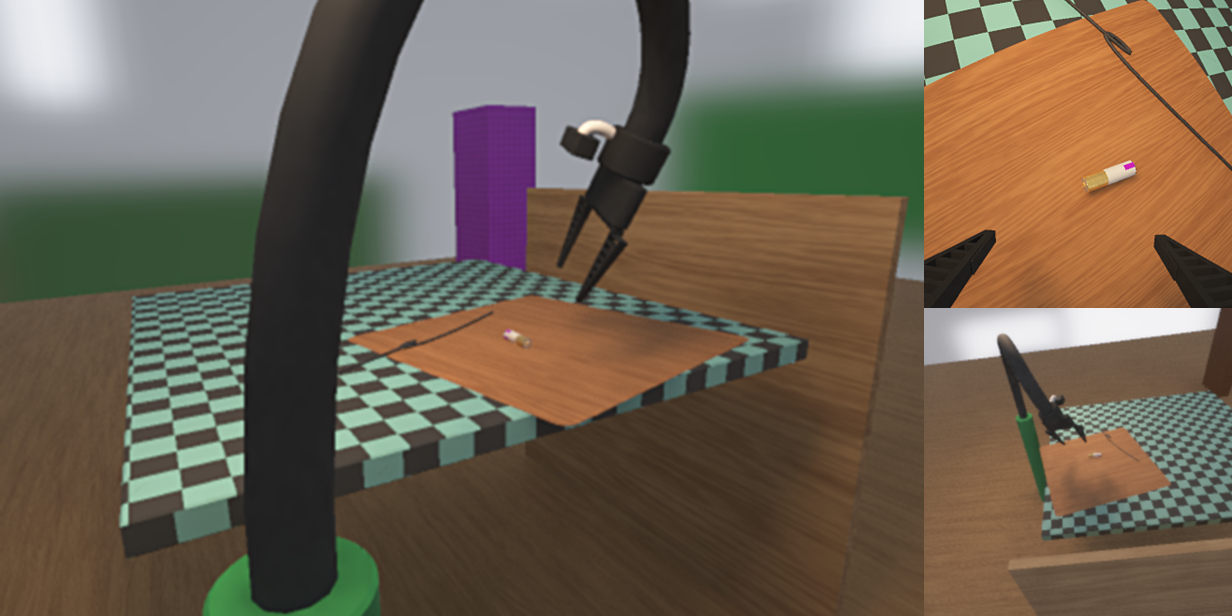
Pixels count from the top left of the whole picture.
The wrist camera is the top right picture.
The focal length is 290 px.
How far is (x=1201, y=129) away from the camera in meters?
0.314

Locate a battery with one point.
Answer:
(1107, 176)

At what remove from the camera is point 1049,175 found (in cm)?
25.2

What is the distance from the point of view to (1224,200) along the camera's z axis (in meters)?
0.302

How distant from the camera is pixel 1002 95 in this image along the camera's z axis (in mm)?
255

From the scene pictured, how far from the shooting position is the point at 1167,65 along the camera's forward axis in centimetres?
32.2

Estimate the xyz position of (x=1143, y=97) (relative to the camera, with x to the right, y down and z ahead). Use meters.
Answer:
(0.070, -0.059, 0.300)

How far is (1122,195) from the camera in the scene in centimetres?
26.7

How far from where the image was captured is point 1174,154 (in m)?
0.295

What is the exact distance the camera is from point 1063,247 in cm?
24.0

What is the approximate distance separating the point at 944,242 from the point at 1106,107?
194mm

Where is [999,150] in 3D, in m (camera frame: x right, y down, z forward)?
(-0.068, -0.003, 0.244)
